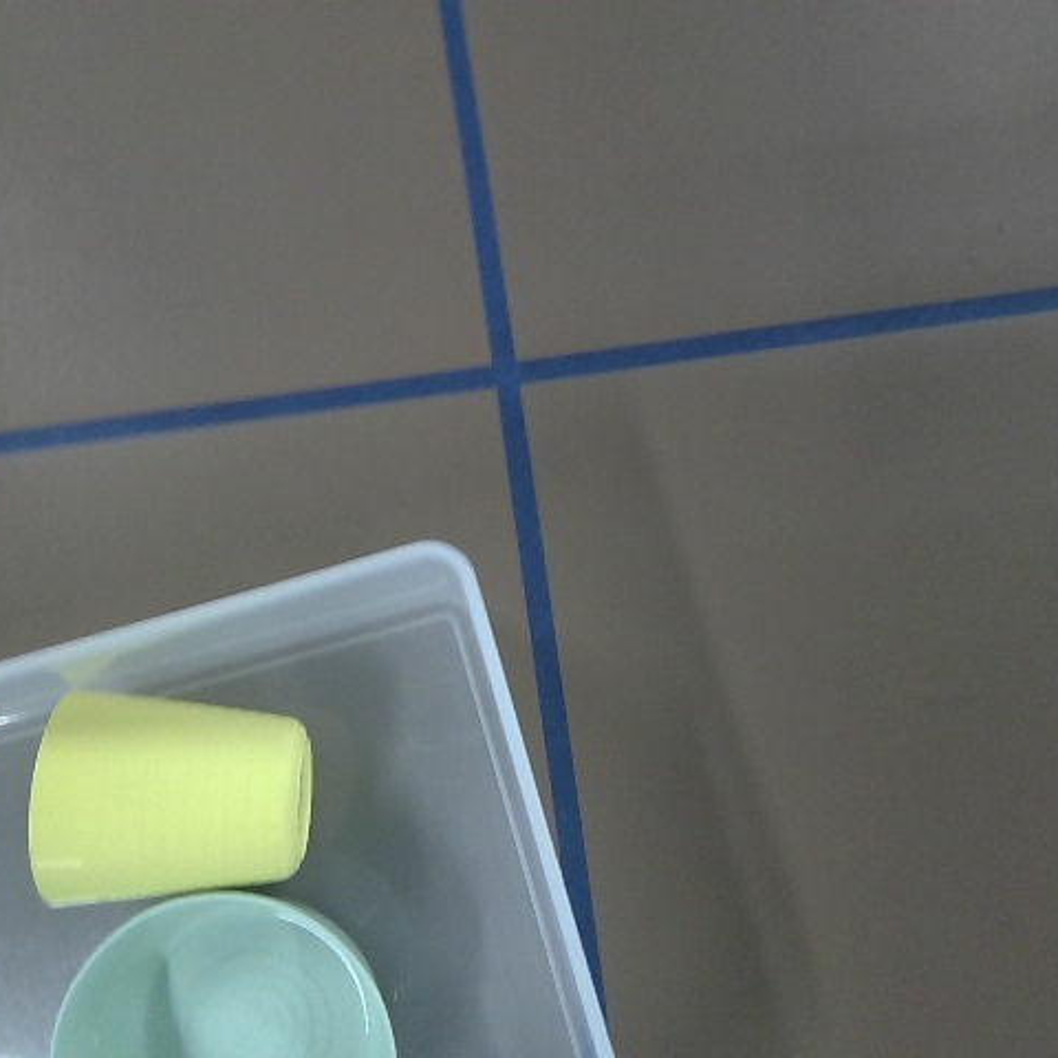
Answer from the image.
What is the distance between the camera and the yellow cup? 13.5 inches
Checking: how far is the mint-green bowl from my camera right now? 15.3 inches
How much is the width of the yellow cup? 2.5 inches
